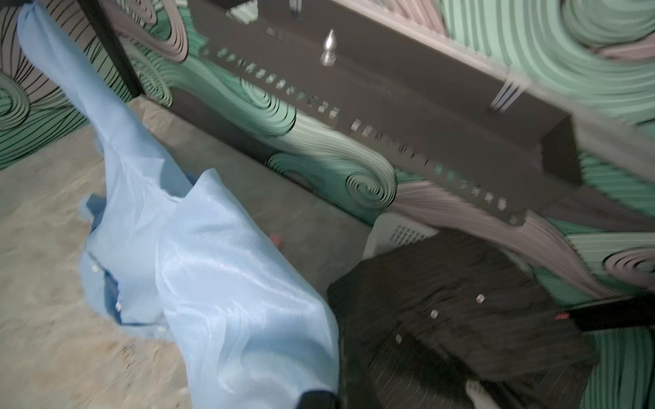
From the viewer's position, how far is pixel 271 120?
53.0 centimetres

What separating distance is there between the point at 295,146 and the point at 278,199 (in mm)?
130

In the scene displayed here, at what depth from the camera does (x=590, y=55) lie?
0.234 meters

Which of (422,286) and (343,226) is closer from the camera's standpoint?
(422,286)

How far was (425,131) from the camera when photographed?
0.656ft

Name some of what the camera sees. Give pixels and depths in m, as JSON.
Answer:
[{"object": "white perforated basket", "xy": [402, 230], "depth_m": 0.486}, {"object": "dark pinstriped shirt", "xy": [457, 319], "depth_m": 0.445}]

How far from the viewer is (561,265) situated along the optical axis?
0.419 metres

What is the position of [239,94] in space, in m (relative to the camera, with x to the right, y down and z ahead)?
(-0.219, -0.228, 0.522)

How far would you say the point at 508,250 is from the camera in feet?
1.494

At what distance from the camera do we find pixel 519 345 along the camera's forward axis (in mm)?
395

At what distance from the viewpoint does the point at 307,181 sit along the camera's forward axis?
0.615 metres

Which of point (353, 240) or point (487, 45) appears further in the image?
point (353, 240)

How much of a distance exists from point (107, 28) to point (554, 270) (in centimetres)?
110.6

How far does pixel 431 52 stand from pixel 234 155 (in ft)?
1.711

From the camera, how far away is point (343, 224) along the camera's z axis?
0.570m

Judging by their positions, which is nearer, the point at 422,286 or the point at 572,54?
the point at 572,54

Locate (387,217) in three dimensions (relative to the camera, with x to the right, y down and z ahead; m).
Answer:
(0.106, 0.031, 0.477)

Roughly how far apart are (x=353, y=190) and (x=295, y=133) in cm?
18.3
